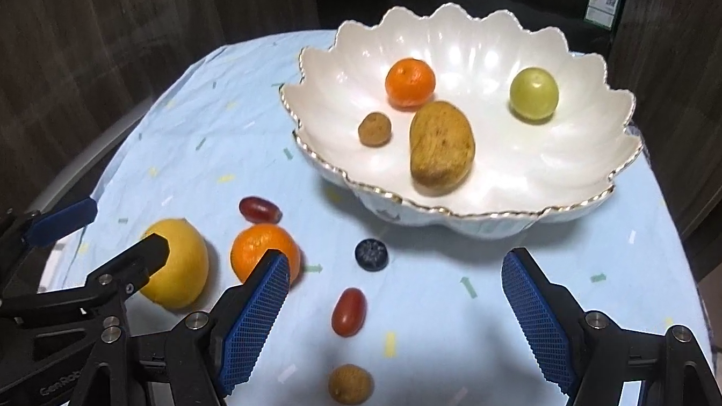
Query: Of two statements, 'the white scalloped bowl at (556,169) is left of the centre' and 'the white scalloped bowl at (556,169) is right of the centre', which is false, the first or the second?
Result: The first.
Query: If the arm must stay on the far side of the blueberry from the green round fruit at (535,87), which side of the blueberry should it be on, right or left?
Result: Left.
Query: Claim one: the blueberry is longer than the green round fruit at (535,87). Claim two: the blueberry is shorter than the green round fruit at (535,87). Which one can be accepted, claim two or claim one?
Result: Claim two.
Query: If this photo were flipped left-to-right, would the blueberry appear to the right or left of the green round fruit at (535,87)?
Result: Right.
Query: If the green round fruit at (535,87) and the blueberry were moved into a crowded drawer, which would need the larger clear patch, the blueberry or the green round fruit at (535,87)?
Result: The green round fruit.
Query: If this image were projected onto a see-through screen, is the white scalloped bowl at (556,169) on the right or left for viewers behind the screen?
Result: Left.
